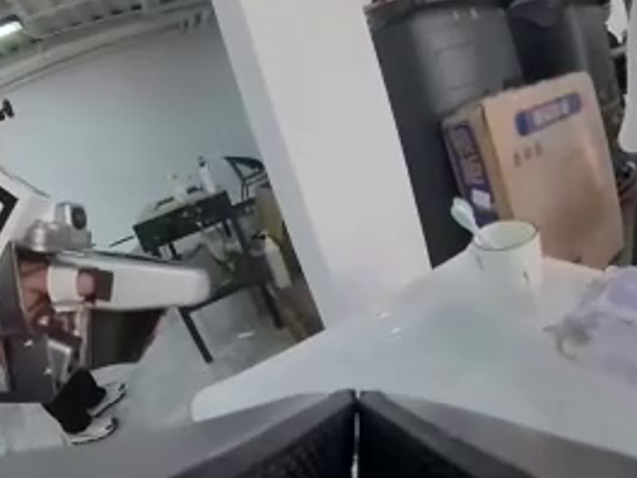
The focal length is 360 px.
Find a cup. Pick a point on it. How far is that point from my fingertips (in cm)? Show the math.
Where the fingertips would meet: at (339, 381), depth ≈ 10.7 cm
Cup: at (505, 264), depth ≈ 38.4 cm
Ahead = object depth - fingertip depth = 38.4 - 10.7 = 27.7 cm
Right of the fingertips ≈ 16.5 cm
Down from the fingertips ≈ 0.7 cm
Straight-line distance = √(ahead² + right² + down²) = √(27.7² + 16.5² + 0.7²) = 32.2 cm
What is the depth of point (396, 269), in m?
0.789
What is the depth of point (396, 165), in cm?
75.6
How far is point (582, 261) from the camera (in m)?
1.084
